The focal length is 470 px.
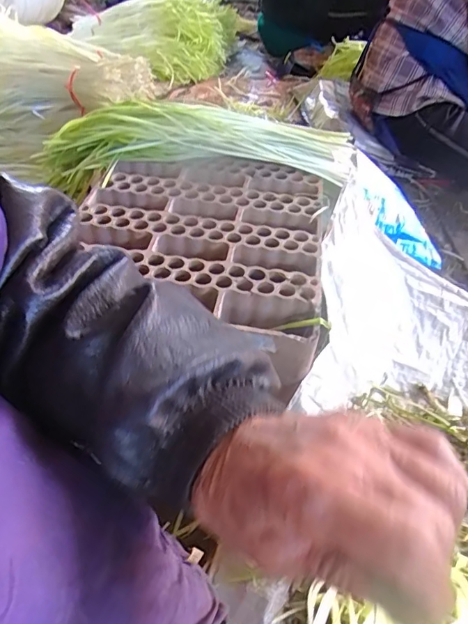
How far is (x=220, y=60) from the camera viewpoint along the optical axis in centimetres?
176.7

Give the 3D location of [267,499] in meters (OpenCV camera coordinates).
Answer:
(0.012, 0.068, 0.173)

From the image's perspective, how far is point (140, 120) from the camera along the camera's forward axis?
724mm

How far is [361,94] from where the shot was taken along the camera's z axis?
1187mm

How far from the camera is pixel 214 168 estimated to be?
28.99 inches

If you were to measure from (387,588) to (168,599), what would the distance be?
0.12 meters

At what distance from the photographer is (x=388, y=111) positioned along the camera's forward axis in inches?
44.92

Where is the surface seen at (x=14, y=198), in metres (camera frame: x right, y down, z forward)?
(-0.133, -0.069, 0.288)

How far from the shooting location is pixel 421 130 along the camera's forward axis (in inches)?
42.32

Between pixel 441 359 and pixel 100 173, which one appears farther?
pixel 441 359

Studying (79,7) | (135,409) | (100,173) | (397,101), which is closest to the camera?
(135,409)

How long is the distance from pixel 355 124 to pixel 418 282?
1.784ft

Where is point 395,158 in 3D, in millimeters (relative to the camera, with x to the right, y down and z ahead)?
(404, -383, 1183)

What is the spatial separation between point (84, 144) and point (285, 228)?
0.35 meters

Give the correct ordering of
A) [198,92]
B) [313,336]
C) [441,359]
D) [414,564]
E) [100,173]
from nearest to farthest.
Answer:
[414,564]
[313,336]
[100,173]
[441,359]
[198,92]

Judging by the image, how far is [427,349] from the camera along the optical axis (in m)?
0.81

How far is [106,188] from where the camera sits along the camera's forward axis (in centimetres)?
68.9

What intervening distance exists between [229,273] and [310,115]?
92.6cm

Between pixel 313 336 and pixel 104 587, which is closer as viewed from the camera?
pixel 104 587

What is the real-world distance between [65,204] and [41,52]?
3.175 feet

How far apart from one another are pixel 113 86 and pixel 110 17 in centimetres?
109.9

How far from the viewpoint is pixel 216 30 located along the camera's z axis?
5.772 ft

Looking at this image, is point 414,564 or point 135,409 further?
point 135,409
